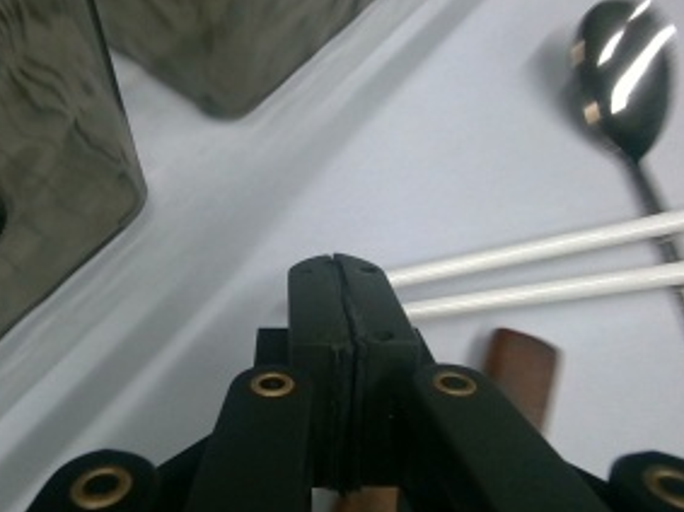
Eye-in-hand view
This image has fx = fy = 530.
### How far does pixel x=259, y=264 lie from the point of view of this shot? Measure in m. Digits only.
0.139

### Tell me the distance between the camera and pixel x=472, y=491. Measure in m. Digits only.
0.051

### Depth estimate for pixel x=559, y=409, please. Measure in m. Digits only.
0.133

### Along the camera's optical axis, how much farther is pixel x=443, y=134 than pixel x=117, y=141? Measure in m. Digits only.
0.055

